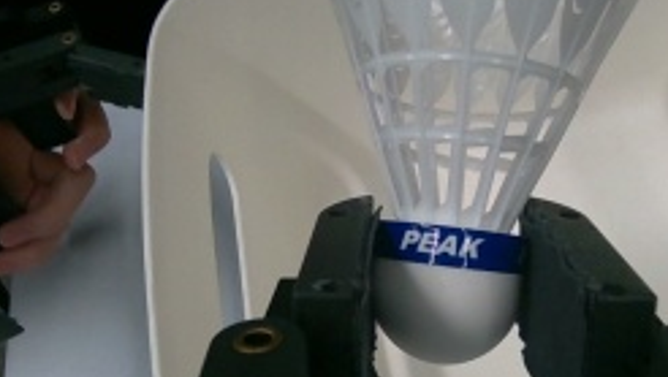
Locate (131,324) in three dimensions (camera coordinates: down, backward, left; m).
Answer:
(0.071, -0.313, 0.104)

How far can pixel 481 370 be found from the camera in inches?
10.11

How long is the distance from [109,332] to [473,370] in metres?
0.19

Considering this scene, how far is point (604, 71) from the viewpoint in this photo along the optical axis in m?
0.29

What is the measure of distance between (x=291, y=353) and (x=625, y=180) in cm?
26.9

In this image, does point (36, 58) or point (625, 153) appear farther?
point (625, 153)

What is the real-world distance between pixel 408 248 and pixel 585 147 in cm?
25.2

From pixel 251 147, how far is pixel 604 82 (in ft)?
0.61

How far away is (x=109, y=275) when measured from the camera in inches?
13.04

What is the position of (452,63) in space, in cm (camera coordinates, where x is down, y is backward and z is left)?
(-1.5, -6.9, -1.4)

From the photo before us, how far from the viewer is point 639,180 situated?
285 millimetres

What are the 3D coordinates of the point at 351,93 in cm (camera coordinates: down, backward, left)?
(-4.3, -27.2, -0.9)

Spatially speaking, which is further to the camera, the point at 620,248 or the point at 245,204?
the point at 620,248

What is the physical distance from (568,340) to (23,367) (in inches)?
12.40

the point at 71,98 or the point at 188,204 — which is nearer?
the point at 188,204

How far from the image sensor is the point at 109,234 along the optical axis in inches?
13.59

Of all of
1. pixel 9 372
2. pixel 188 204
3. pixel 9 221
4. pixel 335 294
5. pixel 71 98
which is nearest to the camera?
pixel 335 294

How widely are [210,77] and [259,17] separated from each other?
2.9 cm

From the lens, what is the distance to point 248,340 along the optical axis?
7.1 centimetres

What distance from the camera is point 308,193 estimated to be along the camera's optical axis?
291mm

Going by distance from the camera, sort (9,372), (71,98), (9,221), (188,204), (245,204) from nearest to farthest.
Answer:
(188,204) < (245,204) < (71,98) < (9,221) < (9,372)

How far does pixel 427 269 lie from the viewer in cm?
8.2

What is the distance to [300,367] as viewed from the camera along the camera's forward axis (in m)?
0.07
